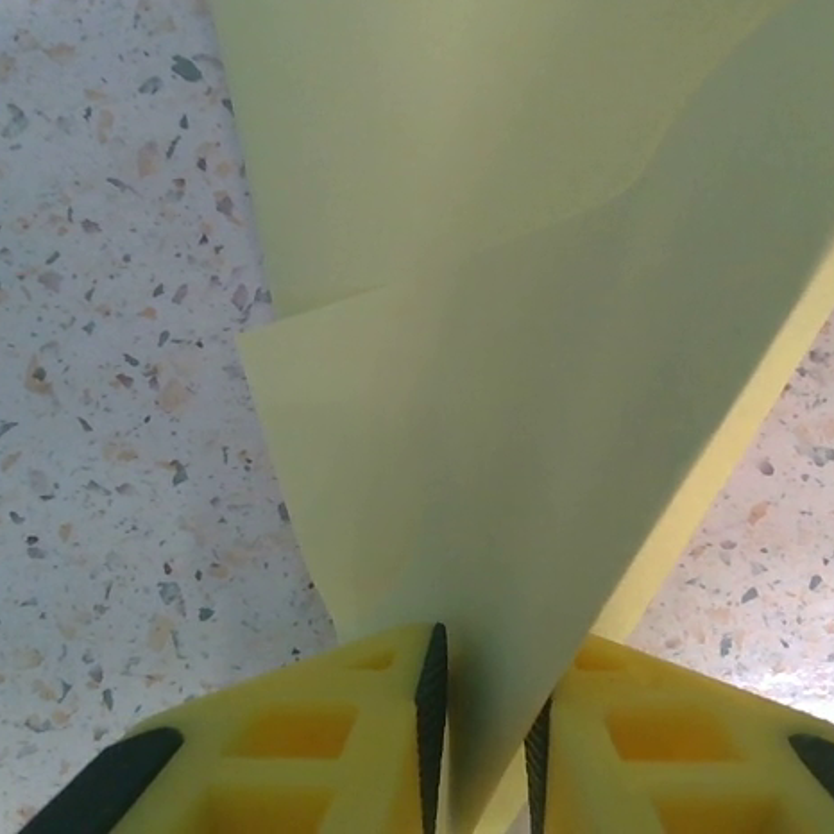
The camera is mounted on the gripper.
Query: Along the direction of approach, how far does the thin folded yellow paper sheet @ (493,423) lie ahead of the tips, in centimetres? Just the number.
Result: 2.2
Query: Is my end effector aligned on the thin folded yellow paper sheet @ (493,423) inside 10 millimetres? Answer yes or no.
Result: no
